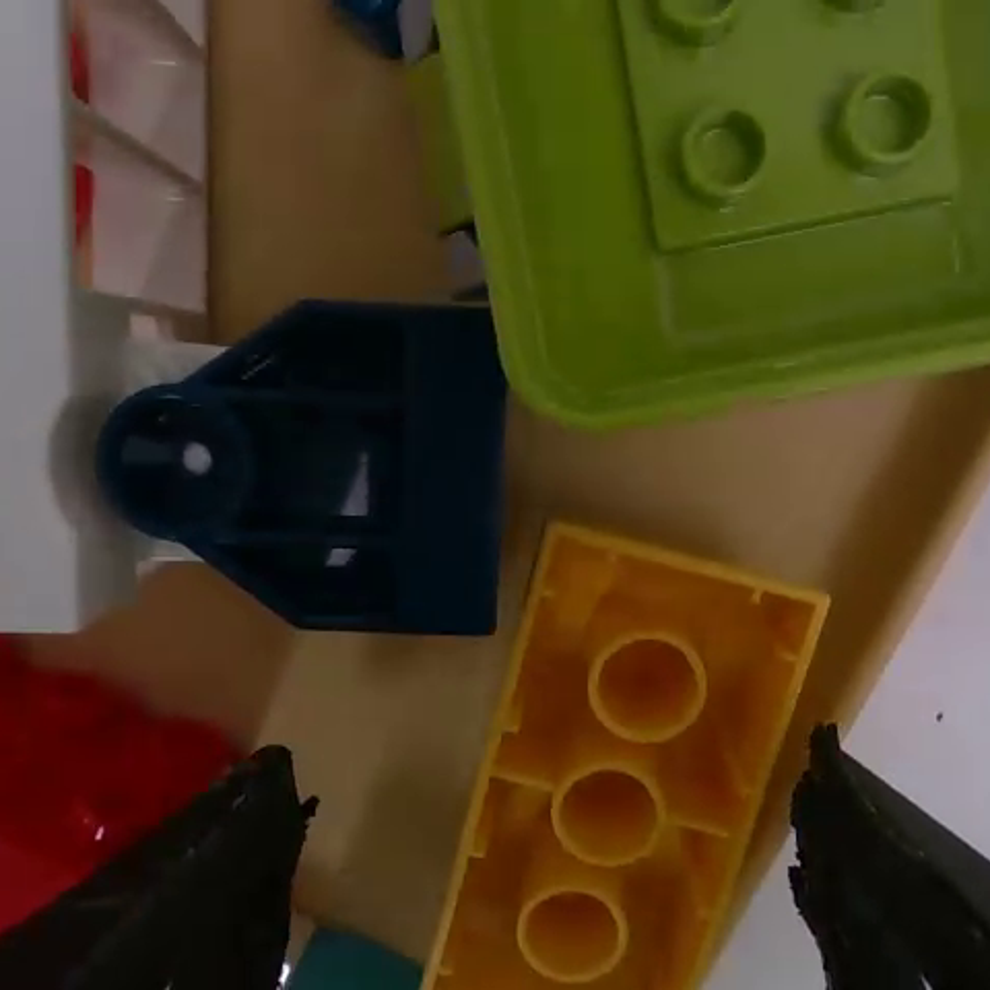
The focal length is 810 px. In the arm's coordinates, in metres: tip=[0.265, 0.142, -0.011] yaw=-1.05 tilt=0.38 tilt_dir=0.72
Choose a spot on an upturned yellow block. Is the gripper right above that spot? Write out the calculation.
Upturned yellow block: at (609, 811)
Where the gripper would land: (543, 794)
Offset right in the picture ≈ 0.007 m
Offset up in the picture ≈ -0.003 m
Picture right, in the arm's axes = (cos(yaw), sin(yaw)) = (cos(-1.05), sin(-1.05)) = (0.498, -0.867)
Picture up, in the arm's axes = (-sin(yaw), cos(yaw)) = (0.867, 0.498)
Move = offset right · picture right + offset up · picture up = 0.007 · (0.498, -0.867) + (-0.003) · (0.867, 0.498) = (0.001, -0.008) m
Goal = tip + move = (0.265, 0.142) + (0.001, -0.008) = (0.266, 0.134) m
Length of the move = √(0.001² + (-0.008)²) = 0.008 m
Lined up (within 0.02 m)? 0.008 < 0.02, so yes
